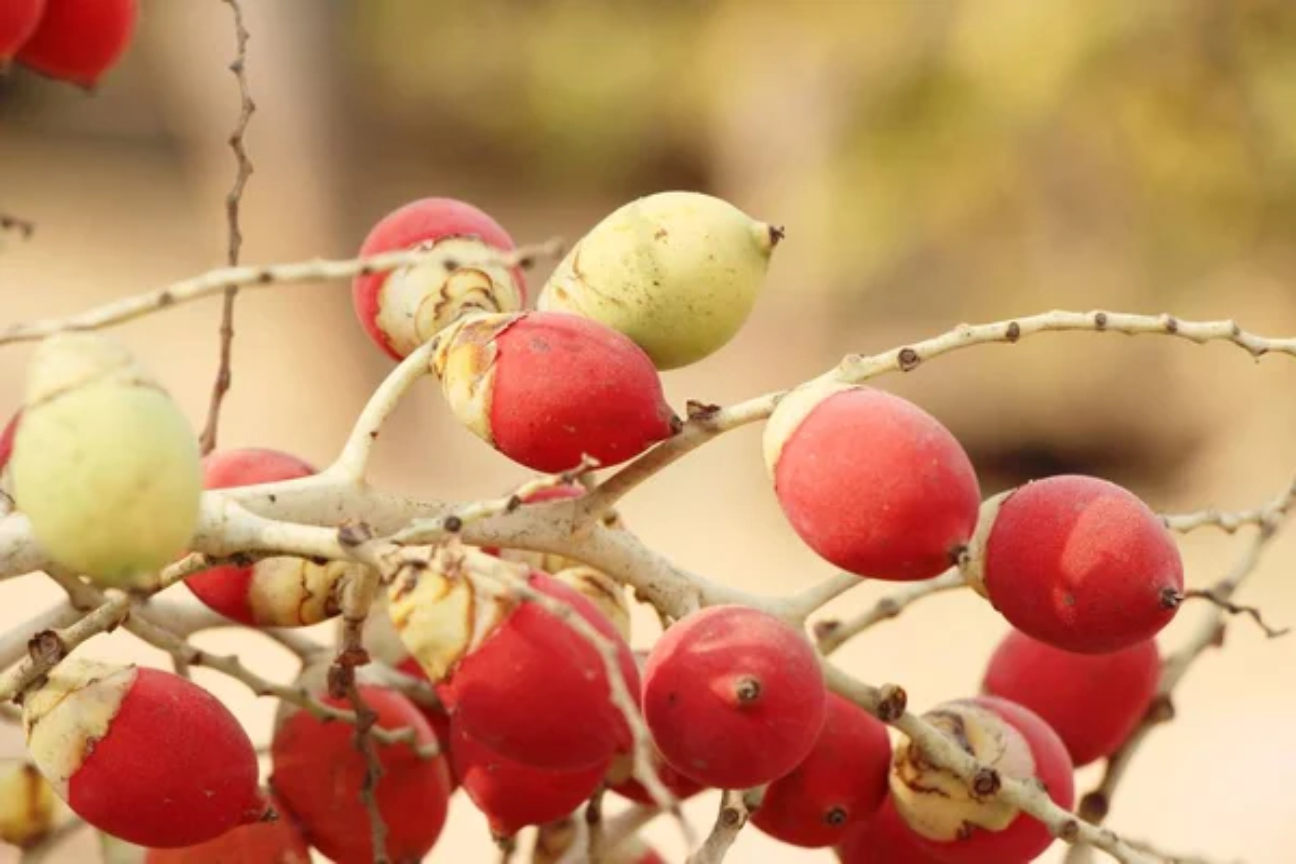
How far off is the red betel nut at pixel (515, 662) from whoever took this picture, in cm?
41.0 cm
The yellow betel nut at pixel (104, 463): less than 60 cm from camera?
Yep
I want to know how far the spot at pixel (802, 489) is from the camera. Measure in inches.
17.1 in
